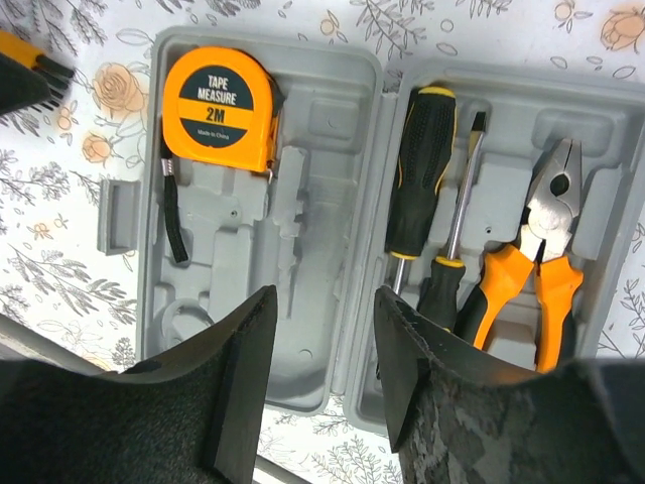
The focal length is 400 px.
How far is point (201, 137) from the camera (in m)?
0.205
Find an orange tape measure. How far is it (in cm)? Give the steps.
Pixel: (223, 101)
Opposite edges: (212, 162), (232, 48)
Span in pixels = sqrt((232 - 212)^2 + (162 - 48)^2) = 116 px
Physical span: about 5.7 cm
Depth = focal length * physical span / span in pixels = 400 * 5.7 / 116 = 19.7 cm
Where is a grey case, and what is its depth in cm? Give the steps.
Pixel: (303, 232)
Opposite edges: (345, 414), (385, 93)
Span in pixels = sqrt((385 - 345)^2 + (414 - 93)^2) = 323 px
Physical span: about 17.5 cm
Depth = focal length * physical span / span in pixels = 400 * 17.5 / 323 = 21.7 cm
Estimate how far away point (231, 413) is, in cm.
8.1
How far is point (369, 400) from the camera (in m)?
0.229
